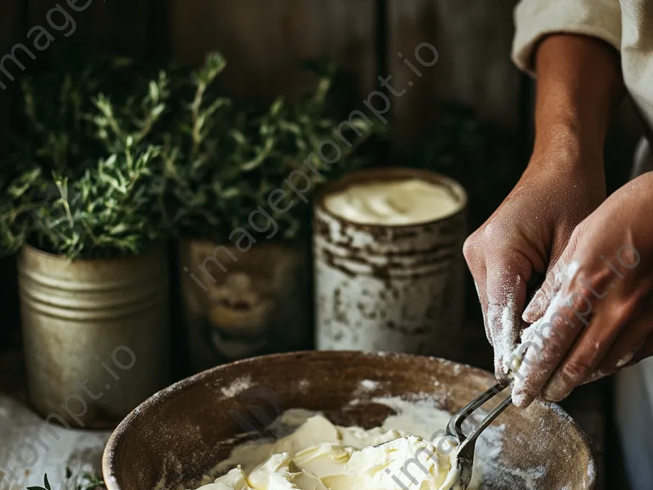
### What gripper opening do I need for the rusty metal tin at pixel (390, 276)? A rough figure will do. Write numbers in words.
One hundred eleven millimetres

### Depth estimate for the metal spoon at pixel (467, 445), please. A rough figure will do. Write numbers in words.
Nine hundred twenty millimetres

